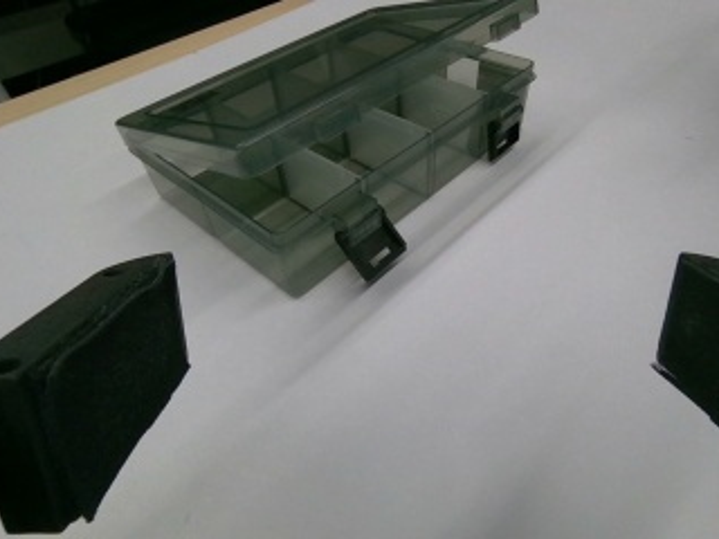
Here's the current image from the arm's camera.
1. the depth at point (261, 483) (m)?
0.169 metres.
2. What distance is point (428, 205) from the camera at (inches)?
10.3 inches.
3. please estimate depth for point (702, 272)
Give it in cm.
8.0 centimetres.
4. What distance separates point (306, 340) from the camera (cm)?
20.9 centimetres.
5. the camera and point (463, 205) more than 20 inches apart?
No.
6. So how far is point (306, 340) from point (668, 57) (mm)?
358 millimetres.
